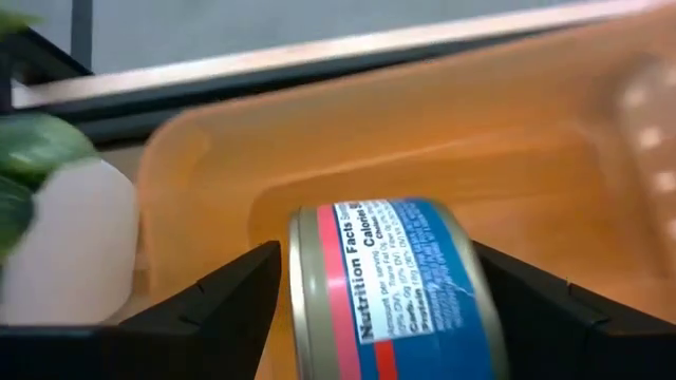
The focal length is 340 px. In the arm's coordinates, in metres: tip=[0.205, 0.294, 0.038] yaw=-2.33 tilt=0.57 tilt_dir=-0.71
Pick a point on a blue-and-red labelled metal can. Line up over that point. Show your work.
Blue-and-red labelled metal can: at (395, 316)
Where the gripper would land: (372, 252)
Error right in the picture ≈ 0.002 m
Error up in the picture ≈ -0.016 m
Picture right, in the arm's axes = (cos(yaw), sin(yaw)) = (cos(-2.33), sin(-2.33)) = (-0.688, -0.725)
Picture up, in the arm's axes = (-sin(yaw), cos(yaw)) = (0.725, -0.688)
Move = error right * picture right + error up * picture up = 0.002 * (-0.688, -0.725) + (-0.016) * (0.725, -0.688) = (-0.013, 0.010) m
Goal = tip + move = (0.205, 0.294) + (-0.013, 0.010) = (0.192, 0.304) m
Distance to move = sqrt((-0.013)^2 + 0.010^2) = 0.016 m
Lined up already (within 0.02 m)? 0.016 < 0.02, so yes
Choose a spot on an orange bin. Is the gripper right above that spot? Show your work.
Orange bin: at (512, 131)
Where the gripper would land: (372, 252)
Error right in the picture ≈ 0.069 m
Error up in the picture ≈ 0.058 m
Picture right, in the arm's axes = (cos(yaw), sin(yaw)) = (cos(-2.33), sin(-2.33)) = (-0.688, -0.725)
Picture up, in the arm's axes = (-sin(yaw), cos(yaw)) = (0.725, -0.688)
Move = error right * picture right + error up * picture up = 0.069 * (-0.688, -0.725) + 0.058 * (0.725, -0.688) = (-0.005, -0.090) m
Goal = tip + move = (0.205, 0.294) + (-0.005, -0.090) = (0.200, 0.204) m
Distance to move = sqrt((-0.005)^2 + (-0.090)^2) = 0.090 m
Lined up (within 0.02 m)? 0.090 >= 0.02, so no
